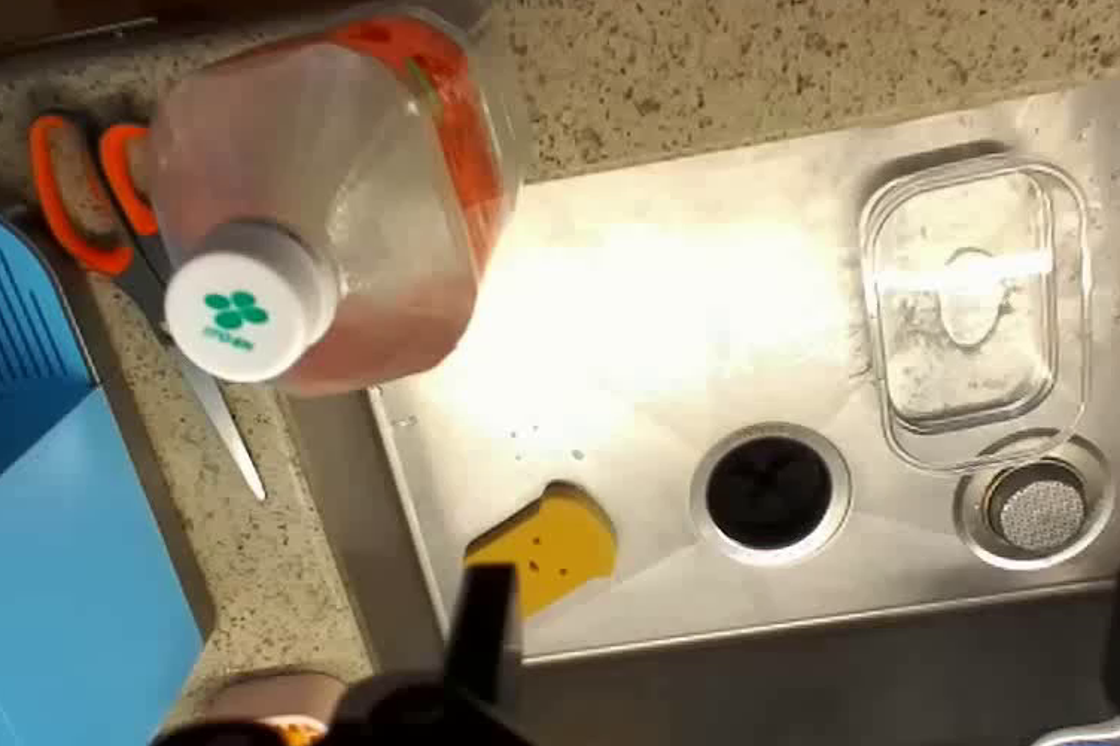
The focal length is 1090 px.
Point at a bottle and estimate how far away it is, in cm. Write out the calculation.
Pixel: (343, 200)
Opposite edges: (263, 45), (388, 380)
Apparent span = sqrt((388 - 263)^2 + (380 - 45)^2) = 358 px
Physical span: about 8.7 cm
Distance from the camera = focal length * physical span / apparent span = 1090 * 8.7 / 358 = 26.5 cm
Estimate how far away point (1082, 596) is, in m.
0.793
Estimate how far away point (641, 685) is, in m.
0.796
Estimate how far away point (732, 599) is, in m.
0.809
